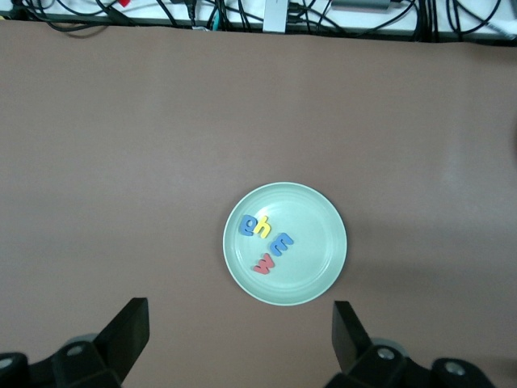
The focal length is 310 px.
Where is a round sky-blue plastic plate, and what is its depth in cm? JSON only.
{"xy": [305, 270], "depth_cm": 52.1}
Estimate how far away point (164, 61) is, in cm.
55.4
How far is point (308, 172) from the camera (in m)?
0.529
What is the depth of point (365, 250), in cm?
52.0
